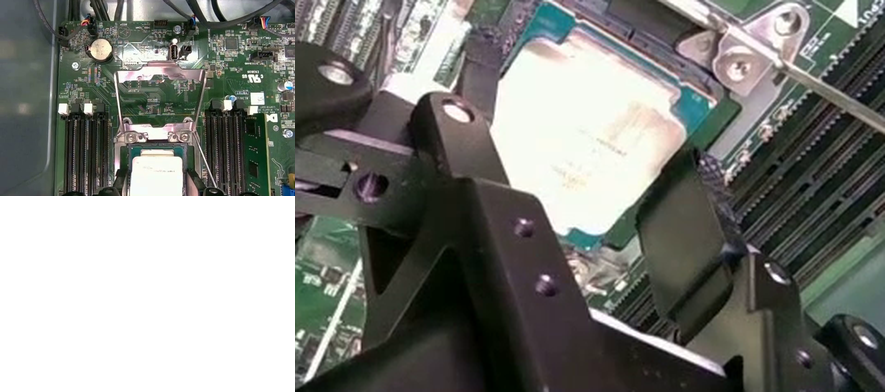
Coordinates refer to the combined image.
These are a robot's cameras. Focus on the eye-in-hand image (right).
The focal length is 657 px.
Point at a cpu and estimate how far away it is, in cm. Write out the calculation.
Pixel: (593, 135)
Edge pixels: (509, 66), (653, 177)
Size in the image = sqrt((653 - 509)^2 + (177 - 66)^2) = 182 px
True size: about 4.3 cm
Distance = focal length * true size / size in the image = 657 * 4.3 / 182 = 15.5 cm
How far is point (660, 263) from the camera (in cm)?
13.6
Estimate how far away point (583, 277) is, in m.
0.18
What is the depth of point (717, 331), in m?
0.11
